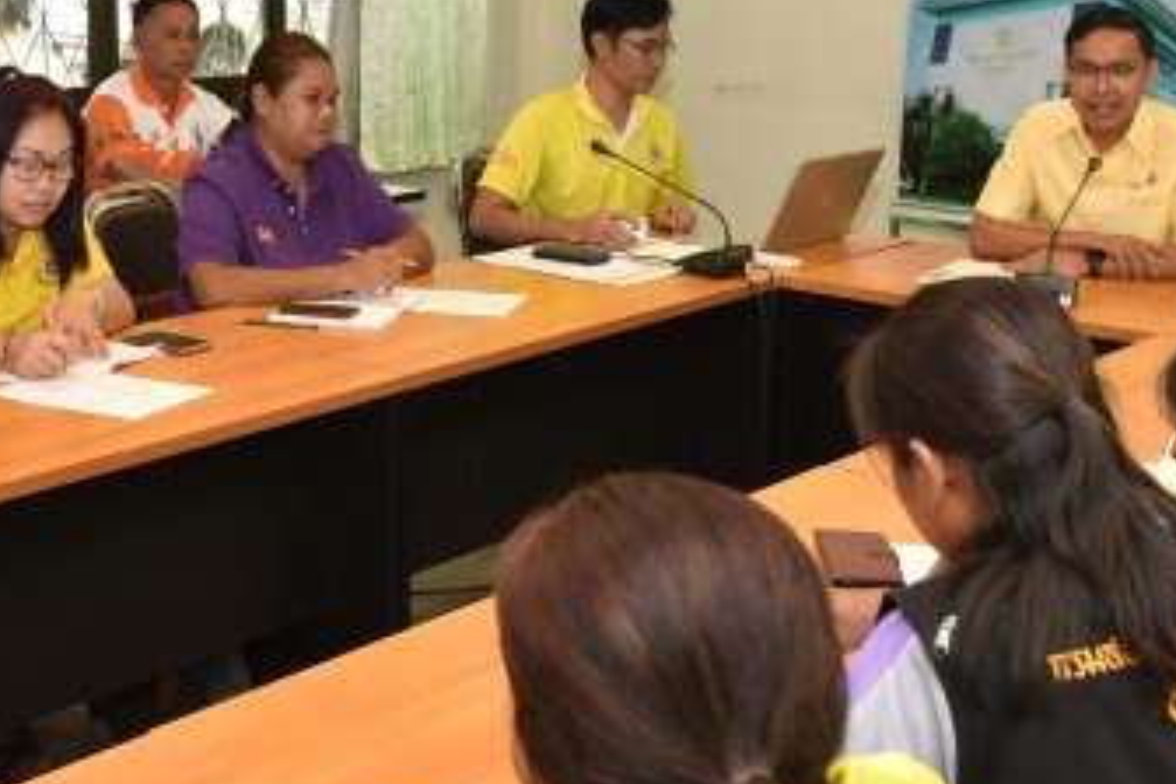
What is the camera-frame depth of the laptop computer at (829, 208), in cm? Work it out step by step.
Edges: (760, 249), (883, 149)
Actual size across the view ≈ 36.6 cm
Apparent size = sqrt((883 - 760)^2 + (249 - 149)^2) = 159 px
Focal length ≈ 2050 px
Distance = focal length * actual size / apparent size = 2050 * 36.6 / 159 = 471.9 cm
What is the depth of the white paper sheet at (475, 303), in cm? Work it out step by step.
Edges: (413, 300), (521, 305)
Actual size across the view ≈ 21.1 cm
Apparent size = sqrt((521 - 413)^2 + (305 - 300)^2) = 108 px
Distance = focal length * actual size / apparent size = 2050 * 21.1 / 108 = 400.5 cm
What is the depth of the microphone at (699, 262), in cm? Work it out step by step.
Edges: (597, 141), (717, 278)
Actual size across the view ≈ 39.3 cm
Apparent size = sqrt((717 - 597)^2 + (278 - 141)^2) = 182 px
Distance = focal length * actual size / apparent size = 2050 * 39.3 / 182 = 442.7 cm
